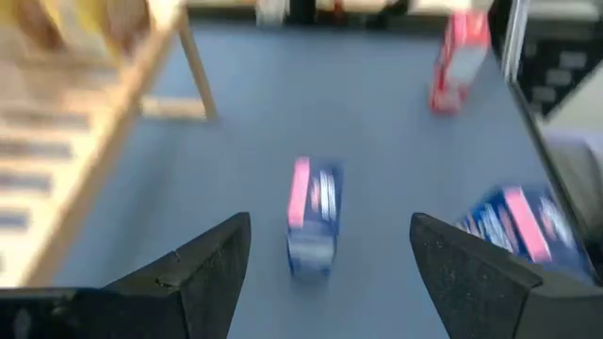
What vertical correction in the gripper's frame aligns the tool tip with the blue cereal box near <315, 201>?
The up/down offset of the blue cereal box near <315, 201> from the tool axis, in gripper coordinates, is 4.9 centimeters down.
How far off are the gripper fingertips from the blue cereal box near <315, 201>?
Measured at the fingertips, my distance to the blue cereal box near <315, 201> is 13.3 centimeters.
